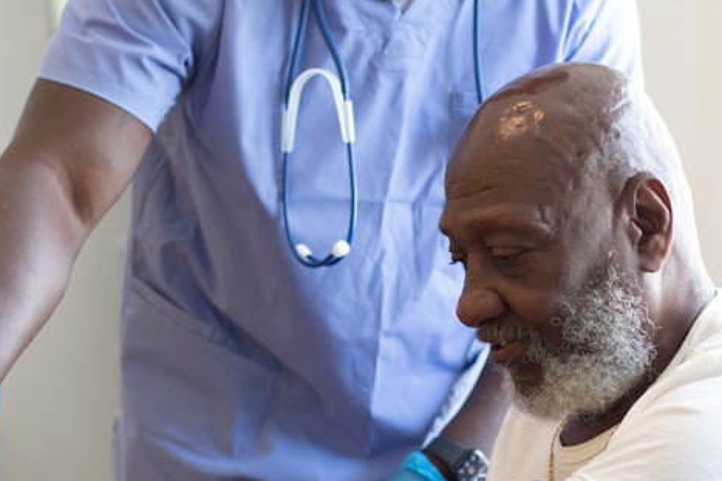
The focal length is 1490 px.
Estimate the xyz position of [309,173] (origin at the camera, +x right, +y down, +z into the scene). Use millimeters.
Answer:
(-52, -67, 1515)

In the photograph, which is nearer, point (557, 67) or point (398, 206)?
point (557, 67)

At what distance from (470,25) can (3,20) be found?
4.35 meters

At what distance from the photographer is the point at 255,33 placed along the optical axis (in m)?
1.51

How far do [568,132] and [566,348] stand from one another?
0.18 metres

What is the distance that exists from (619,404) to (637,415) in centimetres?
16

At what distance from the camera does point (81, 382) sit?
18.6 ft

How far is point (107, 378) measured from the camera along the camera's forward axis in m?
5.66

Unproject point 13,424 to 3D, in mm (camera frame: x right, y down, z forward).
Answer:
(-1311, 693, 5617)

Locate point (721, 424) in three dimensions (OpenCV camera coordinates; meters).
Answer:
(0.26, 0.13, 1.07)

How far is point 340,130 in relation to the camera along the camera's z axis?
4.99 ft

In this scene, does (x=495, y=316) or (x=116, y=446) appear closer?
(x=495, y=316)

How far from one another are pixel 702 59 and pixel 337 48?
5.68ft

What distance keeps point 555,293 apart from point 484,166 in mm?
123

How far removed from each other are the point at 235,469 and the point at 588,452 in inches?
15.2

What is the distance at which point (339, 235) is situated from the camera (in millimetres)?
1517

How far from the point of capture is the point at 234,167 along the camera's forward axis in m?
1.50

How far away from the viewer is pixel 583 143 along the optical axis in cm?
125

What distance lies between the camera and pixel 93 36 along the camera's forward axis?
4.69ft

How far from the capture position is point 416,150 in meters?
1.56
